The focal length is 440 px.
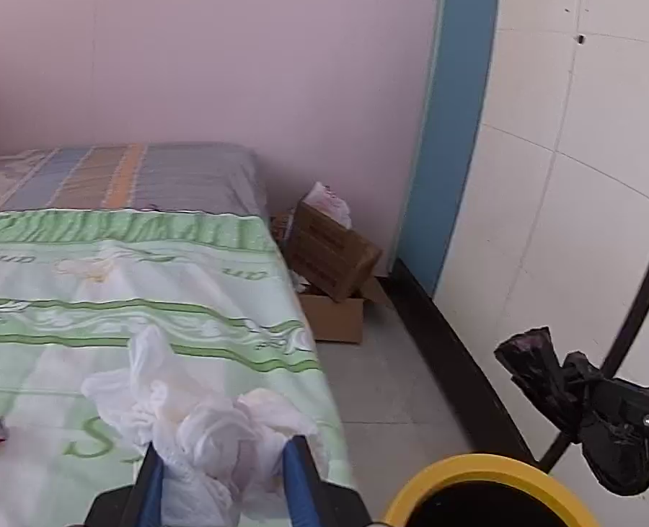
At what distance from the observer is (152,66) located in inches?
54.17

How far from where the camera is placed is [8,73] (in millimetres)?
1226

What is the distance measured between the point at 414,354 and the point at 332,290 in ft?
1.24

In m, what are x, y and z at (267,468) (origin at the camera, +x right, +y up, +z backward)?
(-0.015, -0.058, -0.116)

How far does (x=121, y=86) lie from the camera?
4.516 ft

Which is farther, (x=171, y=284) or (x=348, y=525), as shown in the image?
(x=171, y=284)

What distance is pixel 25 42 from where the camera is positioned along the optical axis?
1.20m

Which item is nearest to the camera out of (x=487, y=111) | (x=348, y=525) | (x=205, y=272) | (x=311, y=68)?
(x=348, y=525)

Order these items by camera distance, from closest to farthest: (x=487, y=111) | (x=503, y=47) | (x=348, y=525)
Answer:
(x=348, y=525), (x=503, y=47), (x=487, y=111)

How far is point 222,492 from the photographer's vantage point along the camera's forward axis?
4.25 inches

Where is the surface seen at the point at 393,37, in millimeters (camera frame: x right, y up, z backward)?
(295, 850, -1502)

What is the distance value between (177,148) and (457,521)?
1.37 metres

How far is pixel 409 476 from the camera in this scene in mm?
1034

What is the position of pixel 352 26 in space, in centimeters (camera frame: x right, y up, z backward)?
(14.4, 86.8, -145.9)

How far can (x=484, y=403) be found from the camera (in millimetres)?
1144

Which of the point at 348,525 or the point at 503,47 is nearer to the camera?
the point at 348,525

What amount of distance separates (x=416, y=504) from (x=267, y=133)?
4.726 feet

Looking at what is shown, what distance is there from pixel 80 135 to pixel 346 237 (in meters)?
1.02

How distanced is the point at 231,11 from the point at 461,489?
1528 millimetres

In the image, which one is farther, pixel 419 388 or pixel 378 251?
pixel 378 251

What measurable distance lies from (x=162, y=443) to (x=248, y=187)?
970 millimetres

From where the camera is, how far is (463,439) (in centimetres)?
120.2

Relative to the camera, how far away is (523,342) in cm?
21.4
